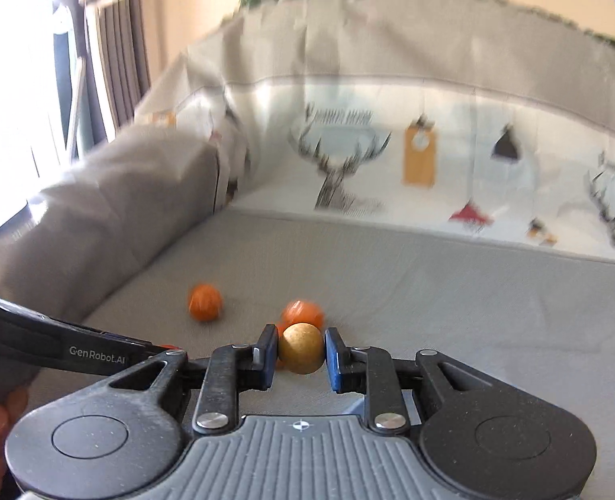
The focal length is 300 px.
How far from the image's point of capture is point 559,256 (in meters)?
0.358

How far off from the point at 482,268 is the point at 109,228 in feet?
1.559

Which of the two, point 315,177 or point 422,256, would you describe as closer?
point 422,256

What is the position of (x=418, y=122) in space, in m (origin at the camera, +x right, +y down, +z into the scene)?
(0.198, -0.230, 0.480)

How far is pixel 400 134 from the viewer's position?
0.499 meters

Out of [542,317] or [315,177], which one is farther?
[315,177]

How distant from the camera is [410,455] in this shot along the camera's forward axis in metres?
0.043

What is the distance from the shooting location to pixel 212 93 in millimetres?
553

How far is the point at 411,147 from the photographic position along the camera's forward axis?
0.498 metres

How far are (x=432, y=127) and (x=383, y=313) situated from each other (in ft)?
1.176

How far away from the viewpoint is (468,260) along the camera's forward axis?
1.221 ft

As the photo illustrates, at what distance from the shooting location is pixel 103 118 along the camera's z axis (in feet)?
2.003

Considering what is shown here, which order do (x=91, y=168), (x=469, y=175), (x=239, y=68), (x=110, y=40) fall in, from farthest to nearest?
(x=110, y=40)
(x=239, y=68)
(x=469, y=175)
(x=91, y=168)

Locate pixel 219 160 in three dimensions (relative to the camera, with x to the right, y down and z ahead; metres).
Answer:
(-0.139, -0.143, 0.449)

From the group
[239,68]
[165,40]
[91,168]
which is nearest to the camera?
[91,168]

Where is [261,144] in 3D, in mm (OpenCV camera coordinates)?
(-90, -211, 568)

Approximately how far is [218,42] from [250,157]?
28.0 centimetres

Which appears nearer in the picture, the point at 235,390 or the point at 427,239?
the point at 235,390

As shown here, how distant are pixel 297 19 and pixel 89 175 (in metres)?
0.479

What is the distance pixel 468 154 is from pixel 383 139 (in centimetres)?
15.9

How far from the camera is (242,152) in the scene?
22.19 inches

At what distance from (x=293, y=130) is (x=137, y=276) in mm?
387

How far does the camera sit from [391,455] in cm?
4.4
